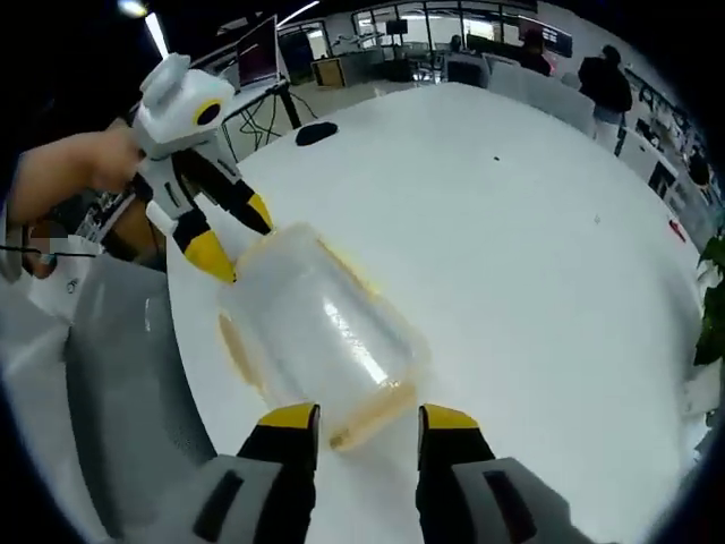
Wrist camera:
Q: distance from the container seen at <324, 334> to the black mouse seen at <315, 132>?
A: Looks like 467 mm.
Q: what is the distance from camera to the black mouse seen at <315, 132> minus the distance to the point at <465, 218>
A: Roughly 174 mm farther from the camera.
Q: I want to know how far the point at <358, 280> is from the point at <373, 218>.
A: About 96 mm, straight-line.
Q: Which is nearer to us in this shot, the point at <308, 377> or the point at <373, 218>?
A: That would be the point at <308, 377>.
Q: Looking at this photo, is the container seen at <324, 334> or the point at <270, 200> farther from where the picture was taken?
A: The point at <270, 200> is farther.
